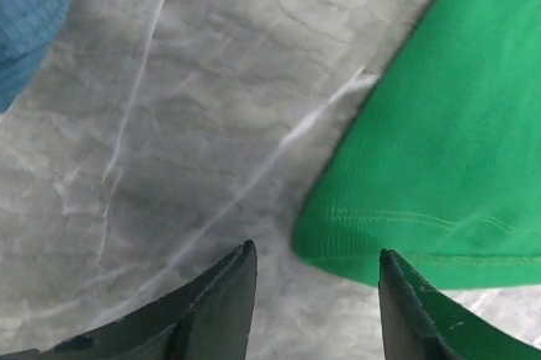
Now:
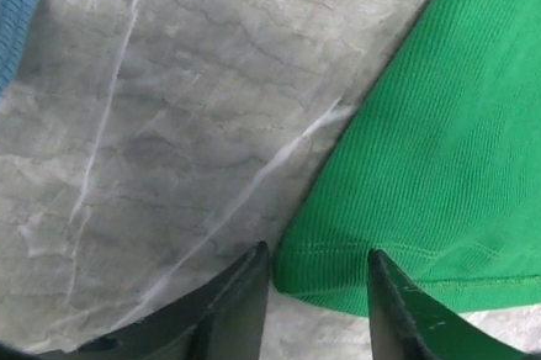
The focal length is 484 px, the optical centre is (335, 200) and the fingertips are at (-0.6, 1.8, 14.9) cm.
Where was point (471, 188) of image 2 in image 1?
[489, 160]
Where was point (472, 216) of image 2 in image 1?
[489, 189]
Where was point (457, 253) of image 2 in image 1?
[474, 226]
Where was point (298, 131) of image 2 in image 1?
[323, 98]
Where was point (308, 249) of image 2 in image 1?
[331, 215]
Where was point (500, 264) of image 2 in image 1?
[514, 240]
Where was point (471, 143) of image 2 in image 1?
[491, 115]
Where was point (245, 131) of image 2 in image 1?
[273, 96]
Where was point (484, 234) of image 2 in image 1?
[500, 208]
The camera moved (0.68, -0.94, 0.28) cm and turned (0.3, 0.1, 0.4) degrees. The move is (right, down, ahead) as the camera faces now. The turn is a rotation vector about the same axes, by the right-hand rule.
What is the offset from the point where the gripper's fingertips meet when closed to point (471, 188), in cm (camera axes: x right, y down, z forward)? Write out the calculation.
Match in image 1: (489, 160)
Lens distortion: small
Without the rotation = (489, 160) rotated by (-0.3, -0.1, -0.4) degrees = (488, 162)
Parallax in y = 162 − 188 = -26 px
Pixels from centre = 162 − 200 = -38 px
Depth = (focal length × move down − pixels from centre × move ahead) ÷ parallax = (484 × (-0.94) − (-38) × 0.28) ÷ (-26) = (-454.96 − (-10.64)) ÷ (-26) = -444.32 ÷ (-26) = 17.1 cm
Right of the camera = (x − centre x) × depth ÷ focal length = (471 − 335) × 17.1 ÷ 484 = 4.8 cm
Down from the camera = (y − centre y) × depth ÷ focal length = (188 − 200) × 17.1 ÷ 484 = -0.4 cm
Offset = (right, down, depth) − fingertips = (4.8, -0.4, 17.1) − (-0.6, 1.8, 14.9) = (5.4, -2.2, 2.2) cm
If I closed now, would that point be between the fingertips? no
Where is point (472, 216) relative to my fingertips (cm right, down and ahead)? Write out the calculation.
Match in image 1: (489, 189)
Lens distortion: small
Without the rotation = (489, 189) rotated by (-0.3, -0.1, -0.4) degrees = (488, 190)
Parallax in y = 190 − 216 = -26 px
Pixels from centre = 190 − 200 = -10 px
Depth = (focal length × move down − pixels from centre × move ahead) ÷ parallax = (484 × (-0.94) − (-10) × 0.28) ÷ (-26) = (-454.96 − (-2.8)) ÷ (-26) = -452.16 ÷ (-26) = 17.4 cm
Right of the camera = (x − centre x) × depth ÷ focal length = (472 − 335) × 17.4 ÷ 484 = 4.9 cm
Down from the camera = (y − centre y) × depth ÷ focal length = (216 − 200) × 17.4 ÷ 484 = 0.6 cm
Offset = (right, down, depth) − fingertips = (4.9, 0.6, 17.4) − (-0.6, 1.8, 14.9) = (5.5, -1.2, 2.5) cm
If I closed now, would that point be between the fingertips? no
